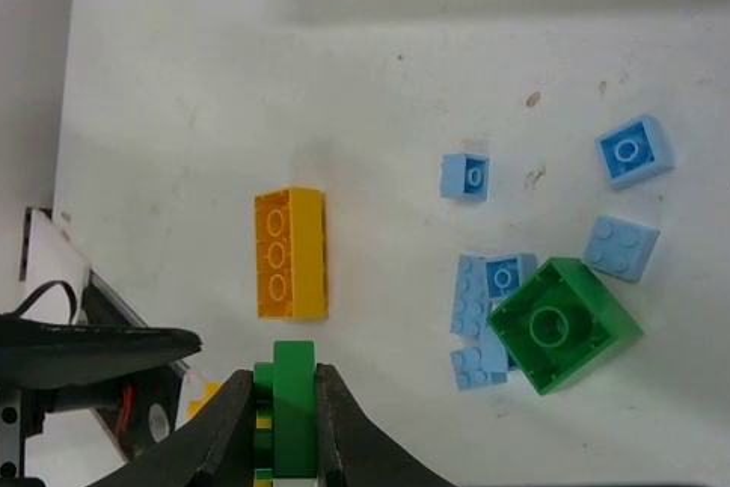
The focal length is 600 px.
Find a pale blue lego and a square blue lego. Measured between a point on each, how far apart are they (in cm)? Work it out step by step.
Pale blue lego: at (463, 169), depth ≈ 21.5 cm
Square blue lego: at (634, 148), depth ≈ 17.8 cm
Gap across the image ≈ 4.2 cm
Depth gap = 21.5 - 17.8 = 3.7 cm
Distance = √(gap across the image² + depth gap²) = √(4.2² + 3.7²) = 5.6 cm
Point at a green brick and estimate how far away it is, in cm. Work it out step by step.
Location: (564, 317)
Opposite edges: (512, 357), (605, 290)
Span in the image = √((605 - 512)² + (357 - 290)²) = 115 px
Physical span ≈ 3.5 cm
Distance from the camera = focal length · physical span / span in the image = 600 · 3.5 / 115 = 18.3 cm
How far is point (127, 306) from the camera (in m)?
0.494
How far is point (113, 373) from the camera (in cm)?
19.4
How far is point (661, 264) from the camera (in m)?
0.179
